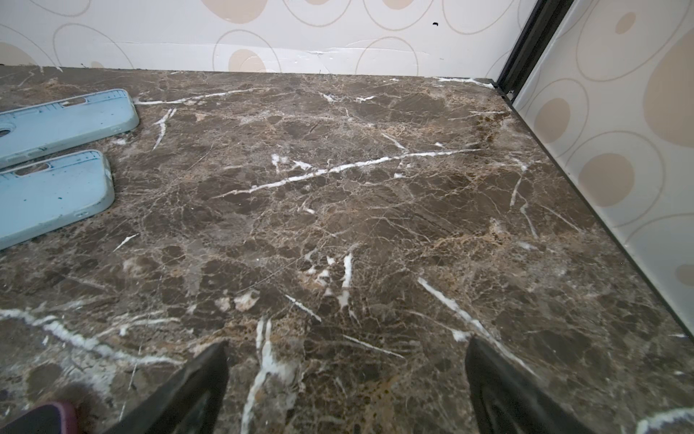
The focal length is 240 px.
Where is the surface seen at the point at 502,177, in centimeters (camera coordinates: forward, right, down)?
(24.6, 15.7, -3.6)

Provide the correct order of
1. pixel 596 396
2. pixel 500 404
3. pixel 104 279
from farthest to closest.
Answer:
pixel 104 279 > pixel 596 396 > pixel 500 404

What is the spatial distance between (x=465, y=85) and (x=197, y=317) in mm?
410

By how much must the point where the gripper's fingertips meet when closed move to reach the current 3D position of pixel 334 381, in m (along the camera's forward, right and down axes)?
(0.047, -0.006, 0.040)

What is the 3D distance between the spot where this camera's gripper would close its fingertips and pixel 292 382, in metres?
0.07

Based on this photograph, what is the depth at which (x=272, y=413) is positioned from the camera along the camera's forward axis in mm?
132

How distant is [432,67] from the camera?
39.2 centimetres

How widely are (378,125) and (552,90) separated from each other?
27.0cm

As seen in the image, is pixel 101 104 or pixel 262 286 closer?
pixel 262 286

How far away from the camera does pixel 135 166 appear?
0.23m

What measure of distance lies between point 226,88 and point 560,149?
0.46 m

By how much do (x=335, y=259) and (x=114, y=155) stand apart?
0.24 metres

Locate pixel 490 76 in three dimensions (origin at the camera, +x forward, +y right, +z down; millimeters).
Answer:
(406, 240, -217)

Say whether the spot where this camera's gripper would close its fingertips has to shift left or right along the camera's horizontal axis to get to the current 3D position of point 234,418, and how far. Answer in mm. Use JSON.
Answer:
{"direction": "left", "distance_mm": 59}

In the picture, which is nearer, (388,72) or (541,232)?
(541,232)

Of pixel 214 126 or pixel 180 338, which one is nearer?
pixel 180 338

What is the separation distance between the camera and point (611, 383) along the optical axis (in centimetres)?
14.7

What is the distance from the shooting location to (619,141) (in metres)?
0.27

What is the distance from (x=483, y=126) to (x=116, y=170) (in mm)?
393

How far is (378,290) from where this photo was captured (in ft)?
0.57

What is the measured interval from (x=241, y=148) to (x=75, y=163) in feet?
0.48

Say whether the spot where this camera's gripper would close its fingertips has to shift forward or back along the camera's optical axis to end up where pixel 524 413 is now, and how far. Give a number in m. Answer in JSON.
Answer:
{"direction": "back", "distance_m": 0.030}

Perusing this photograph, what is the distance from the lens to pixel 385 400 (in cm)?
13.7

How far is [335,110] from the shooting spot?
0.986 feet

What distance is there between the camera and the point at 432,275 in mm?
181

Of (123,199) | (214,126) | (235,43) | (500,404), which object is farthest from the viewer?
(235,43)

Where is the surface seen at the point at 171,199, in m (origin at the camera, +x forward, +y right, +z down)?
(0.211, -0.153, -0.012)
